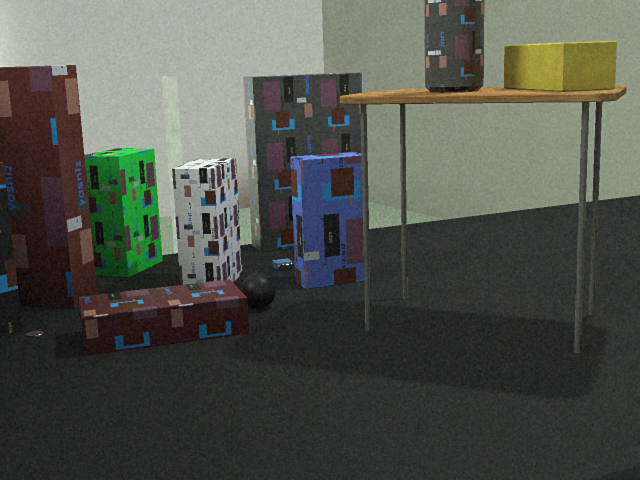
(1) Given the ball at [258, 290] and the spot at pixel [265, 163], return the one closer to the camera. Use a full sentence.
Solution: Of the ball at [258, 290] and the spot at pixel [265, 163], the lower depth value goes to the ball at [258, 290].
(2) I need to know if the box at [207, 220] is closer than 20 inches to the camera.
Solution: No.
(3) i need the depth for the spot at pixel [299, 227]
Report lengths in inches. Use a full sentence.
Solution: From the lens, the spot at pixel [299, 227] is about 43.1 inches away.
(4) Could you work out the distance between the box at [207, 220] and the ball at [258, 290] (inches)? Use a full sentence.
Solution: The distance from the box at [207, 220] to the ball at [258, 290] is 5.3 inches.
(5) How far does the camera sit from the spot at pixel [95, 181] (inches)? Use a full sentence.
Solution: The depth of the spot at pixel [95, 181] is 46.2 inches.
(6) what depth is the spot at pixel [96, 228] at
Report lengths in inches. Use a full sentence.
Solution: The spot at pixel [96, 228] appears at a camera distance of 46.8 inches.
